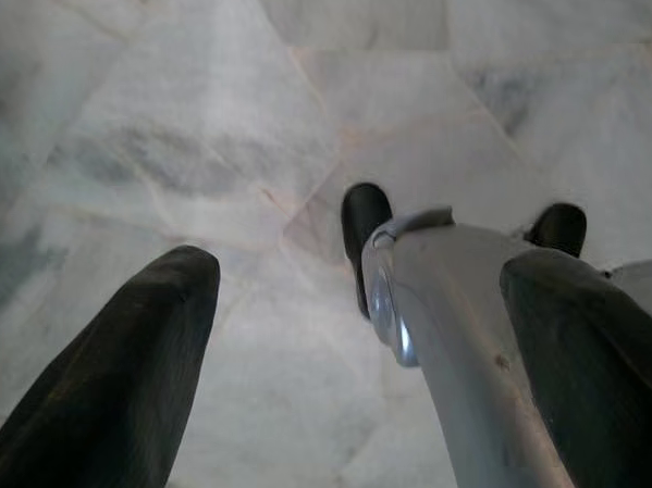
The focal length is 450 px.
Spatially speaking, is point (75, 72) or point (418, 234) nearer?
point (418, 234)

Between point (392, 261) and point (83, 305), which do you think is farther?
point (83, 305)

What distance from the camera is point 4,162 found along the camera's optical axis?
614 millimetres

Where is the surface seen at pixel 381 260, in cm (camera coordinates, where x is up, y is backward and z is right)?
(-1.1, -29.2, 3.7)

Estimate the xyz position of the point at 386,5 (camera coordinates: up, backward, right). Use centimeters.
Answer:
(31.8, -57.7, 8.1)

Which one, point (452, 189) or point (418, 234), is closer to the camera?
point (418, 234)

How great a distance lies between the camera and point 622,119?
0.59 m

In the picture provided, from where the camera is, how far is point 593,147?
59.3 centimetres

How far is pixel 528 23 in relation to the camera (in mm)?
577

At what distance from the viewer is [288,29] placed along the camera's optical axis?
58.5 cm

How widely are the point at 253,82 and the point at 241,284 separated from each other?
28.1 cm

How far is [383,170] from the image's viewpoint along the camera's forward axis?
23.59 inches

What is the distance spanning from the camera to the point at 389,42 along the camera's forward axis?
1.910 ft

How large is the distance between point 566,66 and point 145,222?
24.35 inches

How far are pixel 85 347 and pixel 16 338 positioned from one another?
0.72 metres

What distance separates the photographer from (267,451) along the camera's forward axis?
64.3cm

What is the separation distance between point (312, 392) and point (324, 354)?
0.06 meters

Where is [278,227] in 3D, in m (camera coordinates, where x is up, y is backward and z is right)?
(0.022, -0.613, -0.067)

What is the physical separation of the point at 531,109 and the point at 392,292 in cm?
45.8

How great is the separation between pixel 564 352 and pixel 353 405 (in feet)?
1.98

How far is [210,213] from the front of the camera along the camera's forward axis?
614 millimetres
